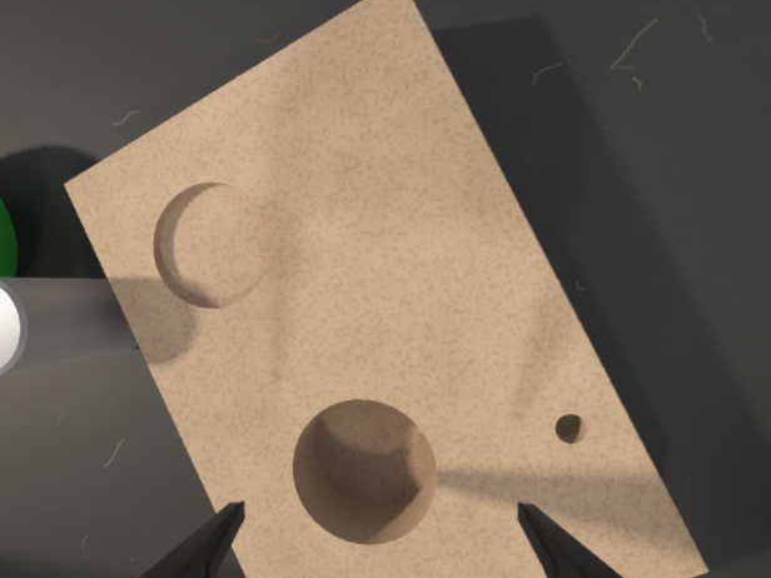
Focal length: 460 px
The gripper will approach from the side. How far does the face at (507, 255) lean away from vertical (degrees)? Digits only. 90
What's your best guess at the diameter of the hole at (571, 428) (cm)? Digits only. 0.9
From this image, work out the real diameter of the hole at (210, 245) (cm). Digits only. 4.3
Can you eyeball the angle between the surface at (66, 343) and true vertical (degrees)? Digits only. 0
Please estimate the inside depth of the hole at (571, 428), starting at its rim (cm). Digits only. 0.7
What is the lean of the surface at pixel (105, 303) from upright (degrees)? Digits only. 0
